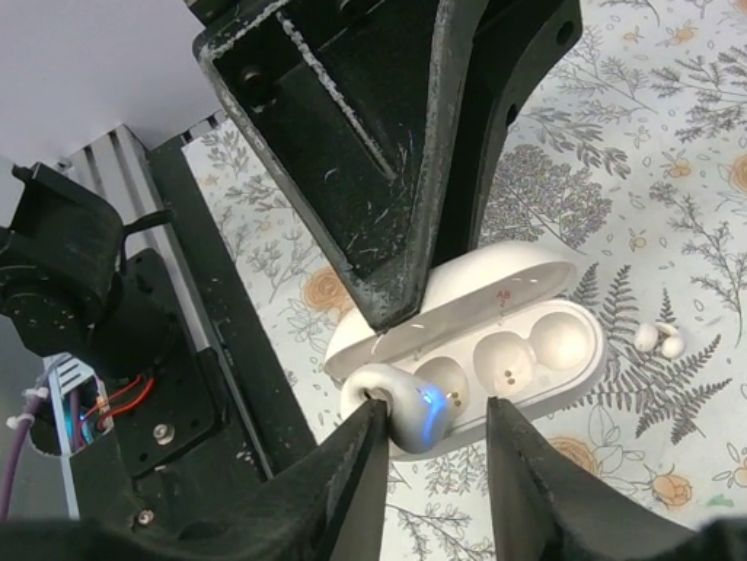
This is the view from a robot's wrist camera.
Q1. Which way should the end effector shift to line up with the white charging case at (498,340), left or right?
A1. Right

Q2. lateral delta fingertips to the earbud at (417,402)
A2. 0.4 cm to the left

Q3. Distance from the jaw tips to the white charging case along the approach axis?
A3. 1.8 cm

Q4. In this picture, how far from the camera is the earbud at (417,402)?
A4. 14.4 cm

